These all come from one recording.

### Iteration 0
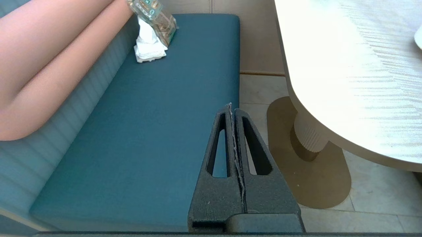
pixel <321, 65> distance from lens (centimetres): 39.9
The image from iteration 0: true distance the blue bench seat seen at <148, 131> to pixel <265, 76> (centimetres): 125.3

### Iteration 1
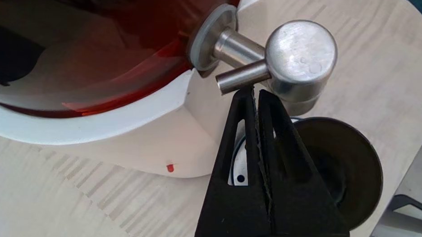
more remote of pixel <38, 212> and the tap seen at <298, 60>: pixel <38, 212>
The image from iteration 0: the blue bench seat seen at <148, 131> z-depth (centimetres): 65.4

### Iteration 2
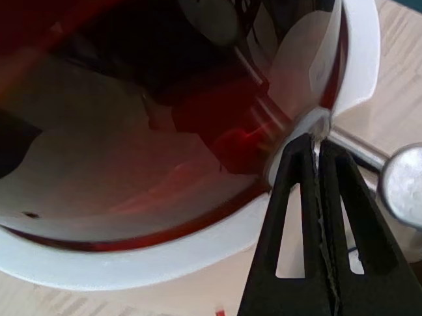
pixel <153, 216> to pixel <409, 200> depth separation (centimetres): 2.7
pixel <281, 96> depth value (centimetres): 12.1
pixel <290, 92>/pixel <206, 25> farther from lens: pixel <290, 92>
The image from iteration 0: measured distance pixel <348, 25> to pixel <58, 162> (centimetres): 83.9
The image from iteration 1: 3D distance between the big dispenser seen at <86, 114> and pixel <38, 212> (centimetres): 33.2

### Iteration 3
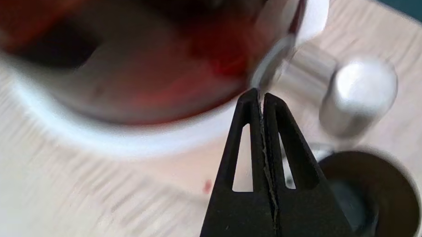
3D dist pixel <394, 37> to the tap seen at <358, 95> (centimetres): 37.1
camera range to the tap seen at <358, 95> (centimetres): 11.4

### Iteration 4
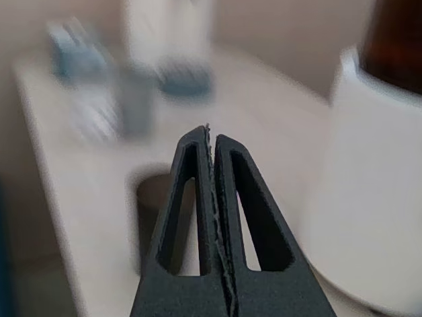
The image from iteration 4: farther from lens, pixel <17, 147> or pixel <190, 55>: pixel <17, 147>
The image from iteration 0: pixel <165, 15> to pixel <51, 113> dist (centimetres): 69.7
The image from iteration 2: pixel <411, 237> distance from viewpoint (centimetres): 10.4
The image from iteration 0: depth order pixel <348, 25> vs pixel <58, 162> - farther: pixel <58, 162>
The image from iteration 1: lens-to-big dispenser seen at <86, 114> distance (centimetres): 13.3
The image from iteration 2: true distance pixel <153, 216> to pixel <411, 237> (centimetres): 7.4
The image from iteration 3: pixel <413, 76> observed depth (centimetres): 38.2
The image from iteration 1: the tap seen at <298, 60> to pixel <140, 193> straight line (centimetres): 32.1
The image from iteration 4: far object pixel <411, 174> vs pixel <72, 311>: pixel <72, 311>
